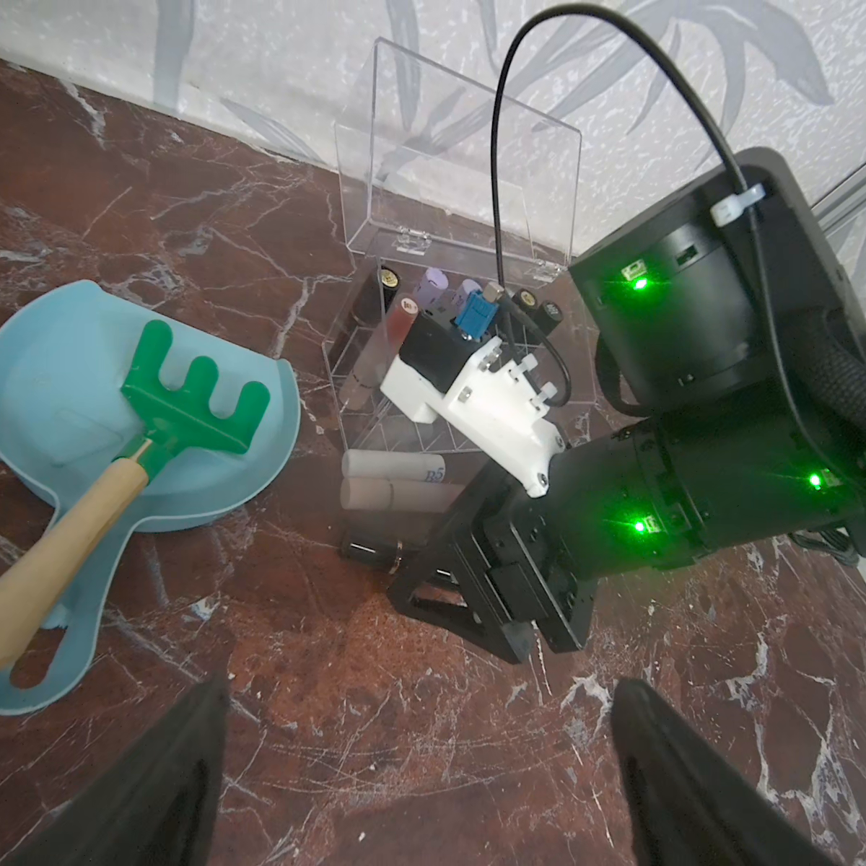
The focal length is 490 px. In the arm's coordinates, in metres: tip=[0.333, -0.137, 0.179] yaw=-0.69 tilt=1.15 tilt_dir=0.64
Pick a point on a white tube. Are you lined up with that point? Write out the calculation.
White tube: at (364, 464)
Going straight down, the gripper lands at: (240, 757)
Gap right in the picture ≈ 0.041 m
Gap up in the picture ≈ 0.144 m
Picture right, in the arm's axes = (cos(yaw), sin(yaw)) = (cos(-0.69), sin(-0.69)) = (0.771, -0.637)
Picture up, in the arm's axes = (-sin(yaw), cos(yaw)) = (0.637, 0.771)
Move = gap right · picture right + gap up · picture up = 0.041 · (0.771, -0.637) + 0.144 · (0.637, 0.771) = (0.123, 0.085) m
Goal = tip + move = (0.333, -0.137) + (0.123, 0.085) = (0.456, -0.052) m
Distance to move = √(0.123² + 0.085²) = 0.150 m
Lined up (within 0.02 m)? 0.150 ≥ 0.02, so no
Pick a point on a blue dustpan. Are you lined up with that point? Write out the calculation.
Blue dustpan: at (55, 419)
Going straight down, the gripper lands at: (240, 757)
Gap right in the picture ≈ -0.120 m
Gap up in the picture ≈ 0.131 m
Picture right, in the arm's axes = (cos(yaw), sin(yaw)) = (cos(-0.69), sin(-0.69)) = (0.771, -0.637)
Picture up, in the arm's axes = (-sin(yaw), cos(yaw)) = (0.637, 0.771)
Move = gap right · picture right + gap up · picture up = -0.120 · (0.771, -0.637) + 0.131 · (0.637, 0.771) = (-0.009, 0.177) m
Goal = tip + move = (0.333, -0.137) + (-0.009, 0.177) = (0.324, 0.040) m
Distance to move = √((-0.009)² + 0.177²) = 0.177 m
Lined up (within 0.02 m)? 0.177 ≥ 0.02, so no
